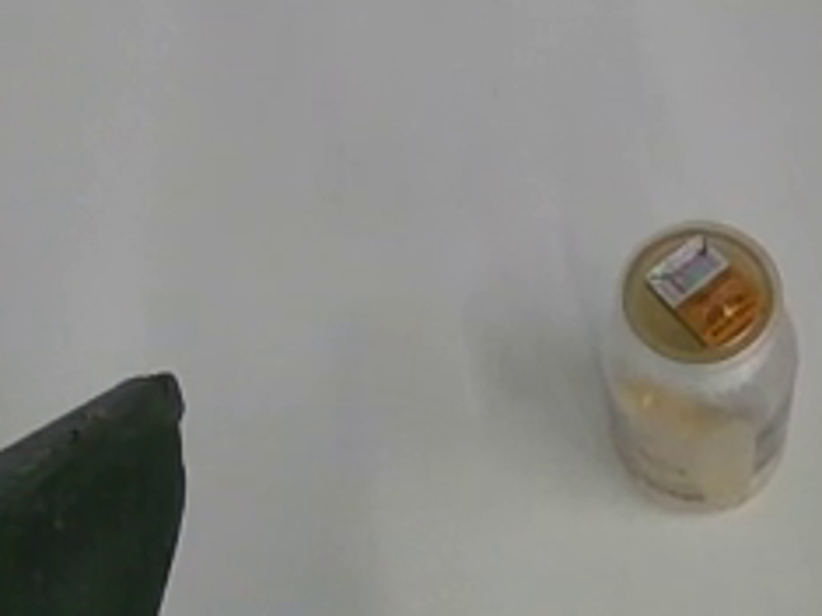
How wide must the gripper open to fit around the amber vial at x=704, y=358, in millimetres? Something like 48mm.
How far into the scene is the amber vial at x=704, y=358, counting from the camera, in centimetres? Maybe 31.6cm.
